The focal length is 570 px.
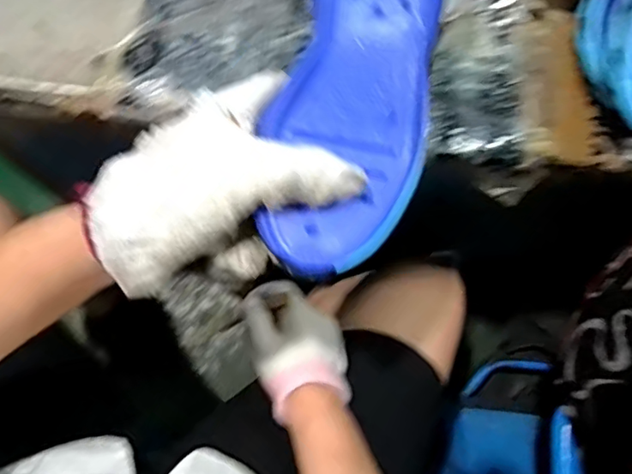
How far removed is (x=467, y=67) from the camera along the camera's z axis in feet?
1.431

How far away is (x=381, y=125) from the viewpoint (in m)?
0.295

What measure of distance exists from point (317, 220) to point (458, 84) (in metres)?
0.217

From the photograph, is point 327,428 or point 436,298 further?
point 436,298

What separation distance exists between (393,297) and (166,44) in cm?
32.6

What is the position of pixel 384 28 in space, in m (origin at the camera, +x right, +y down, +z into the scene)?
(0.036, -0.111, 0.290)

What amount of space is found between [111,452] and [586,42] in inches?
17.81

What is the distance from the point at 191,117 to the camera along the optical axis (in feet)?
0.841

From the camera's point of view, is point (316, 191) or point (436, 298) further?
point (436, 298)

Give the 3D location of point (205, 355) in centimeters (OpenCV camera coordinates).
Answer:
(-18.5, 19.3, 97.8)

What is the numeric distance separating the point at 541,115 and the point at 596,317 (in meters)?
0.185

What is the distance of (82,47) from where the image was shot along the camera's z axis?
0.423 meters

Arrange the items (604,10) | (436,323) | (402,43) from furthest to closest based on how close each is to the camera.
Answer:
1. (436,323)
2. (604,10)
3. (402,43)

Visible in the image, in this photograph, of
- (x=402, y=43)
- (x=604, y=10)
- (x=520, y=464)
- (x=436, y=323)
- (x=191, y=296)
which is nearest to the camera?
(x=402, y=43)

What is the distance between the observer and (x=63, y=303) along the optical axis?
294 mm

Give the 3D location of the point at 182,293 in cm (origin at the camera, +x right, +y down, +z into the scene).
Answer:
(-23.1, 9.4, 99.7)

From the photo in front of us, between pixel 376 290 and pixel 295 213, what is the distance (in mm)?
327

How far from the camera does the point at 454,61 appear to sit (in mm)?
436

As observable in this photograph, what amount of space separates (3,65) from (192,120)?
9.86 inches

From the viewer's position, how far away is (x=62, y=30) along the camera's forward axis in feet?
1.391

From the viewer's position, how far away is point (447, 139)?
1.375ft

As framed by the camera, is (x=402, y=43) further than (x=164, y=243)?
Yes

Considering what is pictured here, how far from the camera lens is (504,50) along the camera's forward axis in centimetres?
44.1
